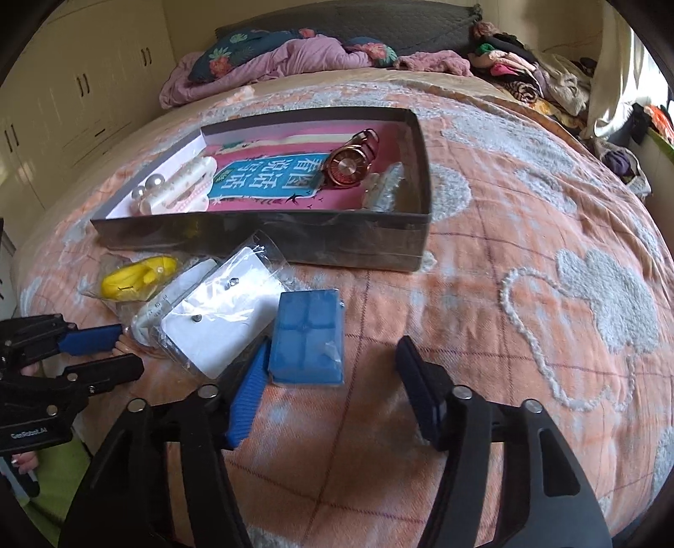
What's the range from the camera to point (460, 323)? Use a full sentence.
The depth at point (460, 323) is 11.9 cm.

Compare the depth of point (351, 245) and the blue case at (308, 337). Which is farther? Use a full sentence.
Depth comparison of point (351, 245) and the blue case at (308, 337): the farther is point (351, 245).

what depth is point (228, 229) at
Use a full sentence.
The z-distance from the camera to point (228, 229) is 14.0 cm.

What's the camera's distance to point (420, 113)? Use a full sentence.
The distance between the lens and point (420, 113) is 36.2 cm.

what is distance of point (233, 73) to the camera
Use a full sentence.
From the lens, point (233, 73) is about 106.1 cm away.

How far is point (463, 85) from where the picture was taken? Use a full sentence.
The distance from the camera to point (463, 85) is 69.0 cm.

Checking: how far is point (423, 293) from my camera right now? Use a full sentence.
As far as I can tell, point (423, 293) is 13.6 cm from the camera.

